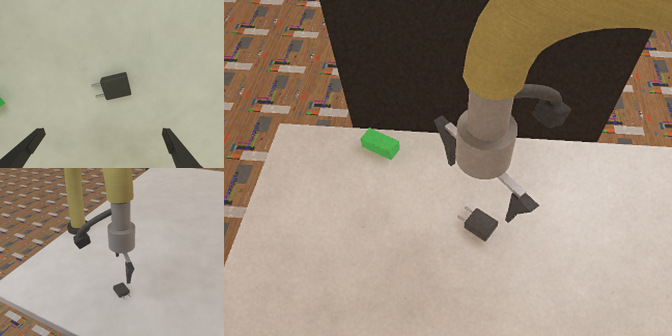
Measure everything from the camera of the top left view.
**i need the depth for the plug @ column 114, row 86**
180 mm

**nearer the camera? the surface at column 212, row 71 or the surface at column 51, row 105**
the surface at column 212, row 71

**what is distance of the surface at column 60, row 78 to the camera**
197 mm

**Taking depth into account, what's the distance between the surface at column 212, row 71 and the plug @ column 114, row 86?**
148 mm

